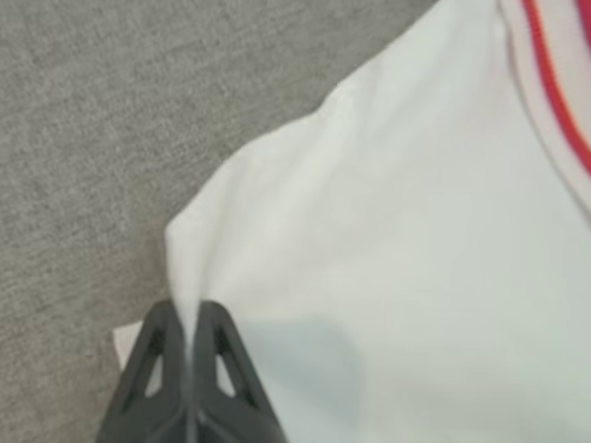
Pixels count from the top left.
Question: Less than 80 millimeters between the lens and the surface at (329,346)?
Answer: no

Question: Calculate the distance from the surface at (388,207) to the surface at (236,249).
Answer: 32 millimeters

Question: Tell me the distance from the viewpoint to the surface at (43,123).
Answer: 122 millimeters

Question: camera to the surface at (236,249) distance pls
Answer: 113 millimeters

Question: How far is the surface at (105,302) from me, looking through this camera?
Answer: 111 millimeters

